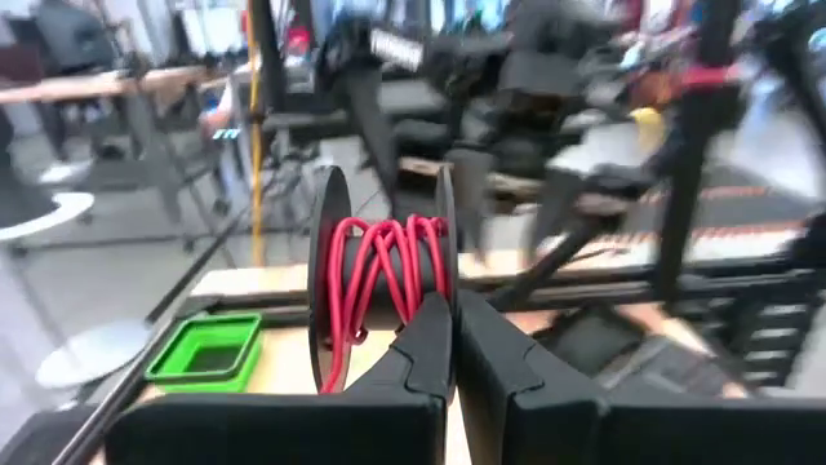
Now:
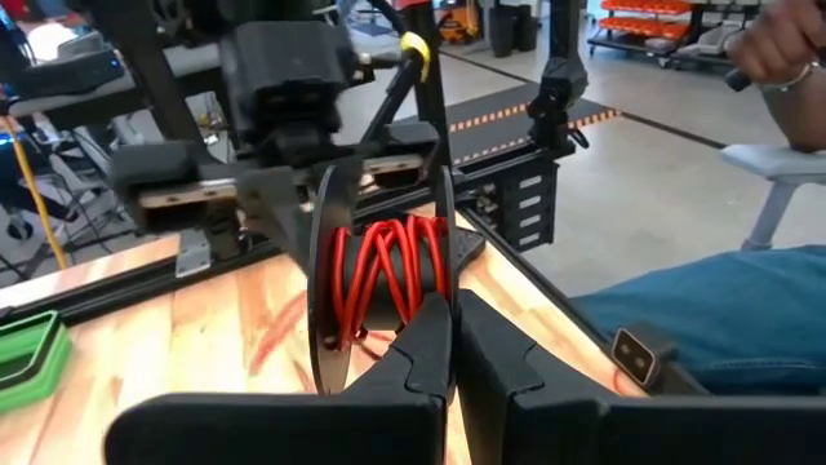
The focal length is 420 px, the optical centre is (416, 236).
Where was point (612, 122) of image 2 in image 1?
out of view
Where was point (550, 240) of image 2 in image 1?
[782, 383]
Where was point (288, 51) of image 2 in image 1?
moved
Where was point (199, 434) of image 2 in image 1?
on the gripper
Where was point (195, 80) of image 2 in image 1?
[414, 118]
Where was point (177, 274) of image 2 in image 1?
hidden
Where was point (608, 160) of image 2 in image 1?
out of view
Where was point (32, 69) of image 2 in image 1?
[290, 89]
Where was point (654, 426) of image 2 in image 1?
on the gripper
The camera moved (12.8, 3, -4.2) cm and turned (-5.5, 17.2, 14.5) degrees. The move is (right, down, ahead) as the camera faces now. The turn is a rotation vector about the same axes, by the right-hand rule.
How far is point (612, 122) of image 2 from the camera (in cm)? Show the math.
Match in image 1: out of view, so can't triangulate
Estimated depth ≈ 275.7 cm
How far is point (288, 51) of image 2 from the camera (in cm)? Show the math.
Match in image 1: it moved, so can't triangulate
Estimated depth ≈ 21.1 cm
